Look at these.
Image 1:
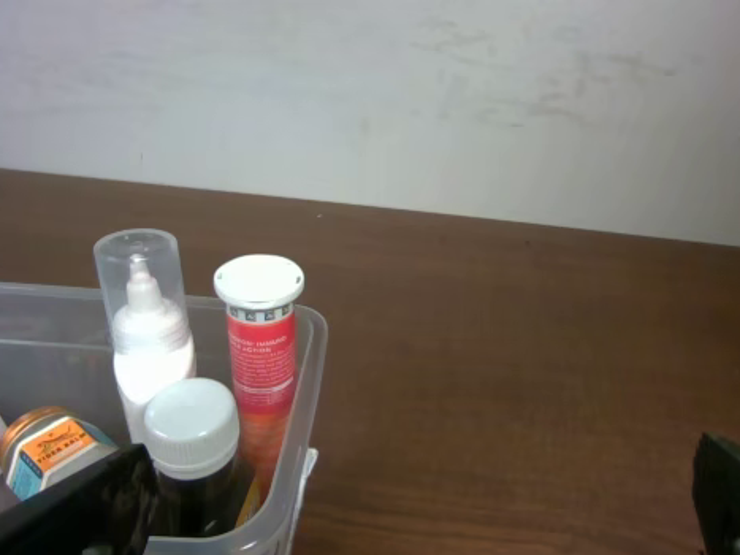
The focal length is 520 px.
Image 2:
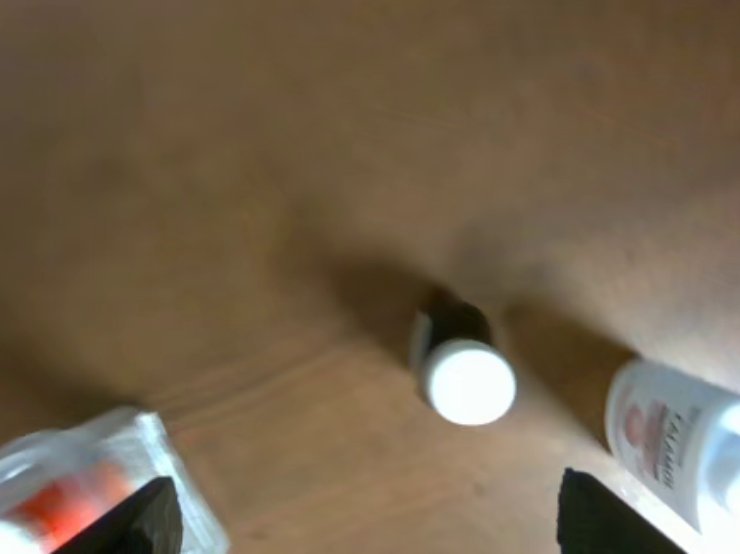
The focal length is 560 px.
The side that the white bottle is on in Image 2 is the right.
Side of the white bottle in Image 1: left.
